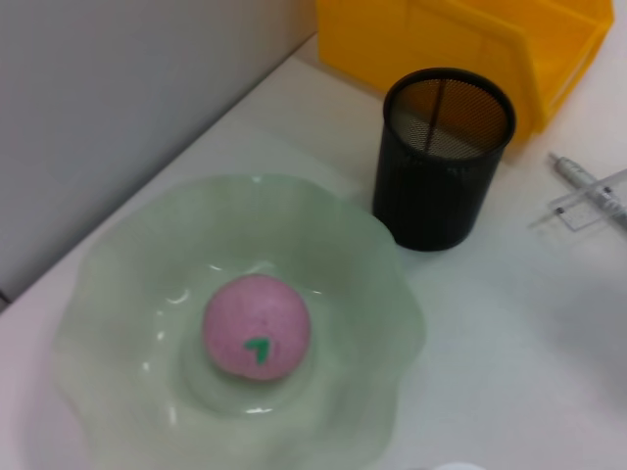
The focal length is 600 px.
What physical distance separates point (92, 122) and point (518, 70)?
0.974 feet

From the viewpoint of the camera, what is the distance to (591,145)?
0.500 m

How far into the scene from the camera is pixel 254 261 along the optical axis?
1.423 feet

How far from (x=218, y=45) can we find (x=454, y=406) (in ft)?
1.055

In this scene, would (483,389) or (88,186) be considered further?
(88,186)

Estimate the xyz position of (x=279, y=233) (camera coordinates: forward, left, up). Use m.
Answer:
(0.424, 0.019, 0.003)

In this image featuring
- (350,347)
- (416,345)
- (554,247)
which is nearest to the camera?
(416,345)

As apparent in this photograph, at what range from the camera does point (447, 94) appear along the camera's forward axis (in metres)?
0.415

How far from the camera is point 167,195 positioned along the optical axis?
40.6cm

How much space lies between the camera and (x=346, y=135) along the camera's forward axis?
0.508 m

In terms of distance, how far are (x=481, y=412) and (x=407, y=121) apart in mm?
202

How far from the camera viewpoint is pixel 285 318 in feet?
1.172

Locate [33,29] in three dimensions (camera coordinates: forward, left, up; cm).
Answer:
(33.9, 15.4, 11.7)

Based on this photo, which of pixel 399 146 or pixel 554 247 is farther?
pixel 554 247

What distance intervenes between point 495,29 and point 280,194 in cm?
18.3

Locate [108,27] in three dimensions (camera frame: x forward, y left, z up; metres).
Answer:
(0.378, 0.125, 0.132)

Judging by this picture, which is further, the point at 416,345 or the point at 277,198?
the point at 277,198

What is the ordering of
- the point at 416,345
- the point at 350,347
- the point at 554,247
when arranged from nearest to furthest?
1. the point at 416,345
2. the point at 350,347
3. the point at 554,247

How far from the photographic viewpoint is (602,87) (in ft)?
1.764

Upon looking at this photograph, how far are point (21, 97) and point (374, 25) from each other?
0.269 metres

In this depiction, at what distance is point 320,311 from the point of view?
41.4 centimetres

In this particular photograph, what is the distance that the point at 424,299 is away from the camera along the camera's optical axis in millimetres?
422

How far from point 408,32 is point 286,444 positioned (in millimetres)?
313
